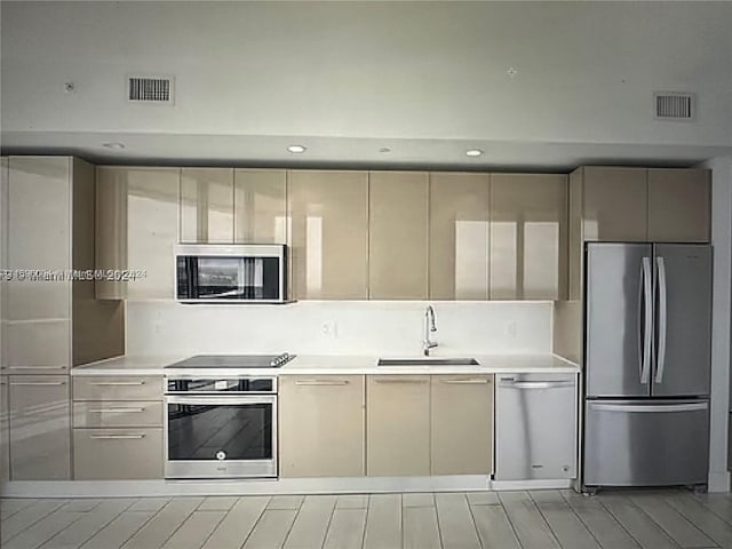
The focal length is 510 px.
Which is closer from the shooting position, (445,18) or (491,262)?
(445,18)

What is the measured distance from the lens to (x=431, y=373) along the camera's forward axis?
3.48m

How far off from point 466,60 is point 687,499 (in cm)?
322

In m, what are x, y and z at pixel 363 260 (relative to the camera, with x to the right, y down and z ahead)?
(-0.02, -0.10, 3.71)

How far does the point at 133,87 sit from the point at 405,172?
6.08 ft

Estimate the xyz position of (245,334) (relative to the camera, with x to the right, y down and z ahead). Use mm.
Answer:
(-963, 479, 4047)

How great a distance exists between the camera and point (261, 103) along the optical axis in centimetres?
298

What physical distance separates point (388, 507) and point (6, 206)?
3.20 metres

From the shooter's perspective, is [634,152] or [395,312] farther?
[395,312]

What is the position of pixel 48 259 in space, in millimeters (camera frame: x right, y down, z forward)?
(-2112, -103, 3373)

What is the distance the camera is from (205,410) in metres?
3.43

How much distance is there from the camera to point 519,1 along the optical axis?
2.23 metres

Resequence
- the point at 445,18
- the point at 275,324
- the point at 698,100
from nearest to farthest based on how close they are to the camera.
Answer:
the point at 445,18, the point at 698,100, the point at 275,324

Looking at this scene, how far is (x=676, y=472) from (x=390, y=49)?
3.34 m

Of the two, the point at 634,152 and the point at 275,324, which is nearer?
the point at 634,152

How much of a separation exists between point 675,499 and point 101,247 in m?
4.35

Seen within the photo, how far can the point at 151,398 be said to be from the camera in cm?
343

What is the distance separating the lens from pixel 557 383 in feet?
11.5

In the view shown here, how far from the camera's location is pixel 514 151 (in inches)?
130

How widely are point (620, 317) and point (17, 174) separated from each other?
164 inches

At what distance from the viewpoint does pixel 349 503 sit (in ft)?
11.0

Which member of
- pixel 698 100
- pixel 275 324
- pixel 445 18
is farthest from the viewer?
pixel 275 324

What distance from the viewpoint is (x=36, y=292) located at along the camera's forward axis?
132 inches
